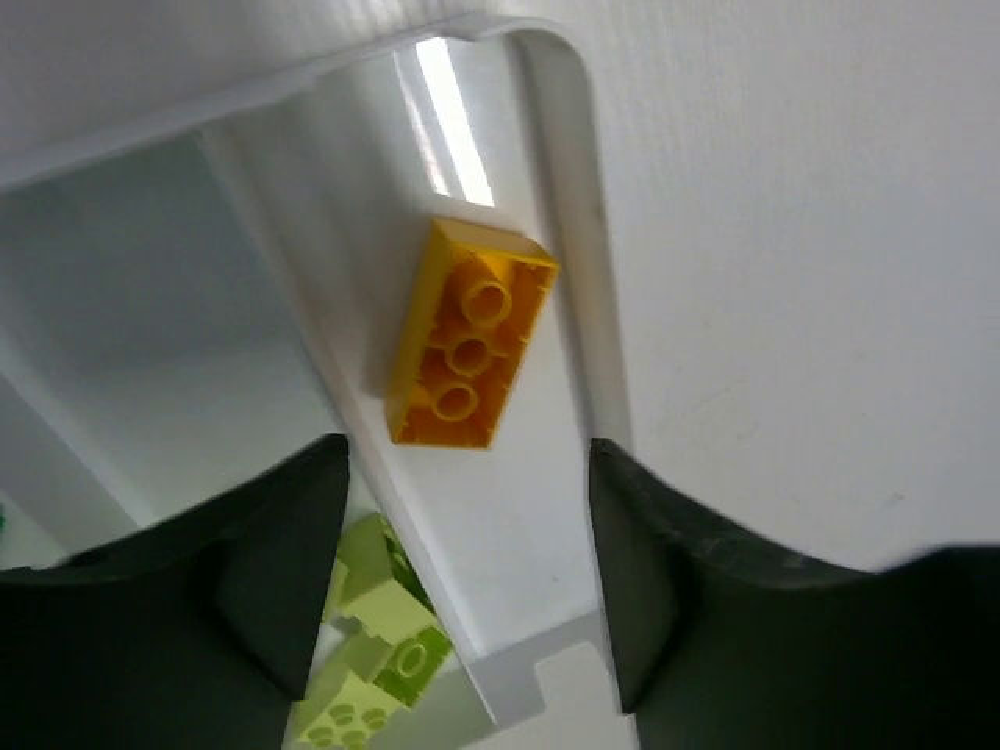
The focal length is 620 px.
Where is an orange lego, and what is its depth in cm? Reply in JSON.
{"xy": [485, 282], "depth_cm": 16.0}
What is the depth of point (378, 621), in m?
0.210
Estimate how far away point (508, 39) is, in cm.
15.5
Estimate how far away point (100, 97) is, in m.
0.135
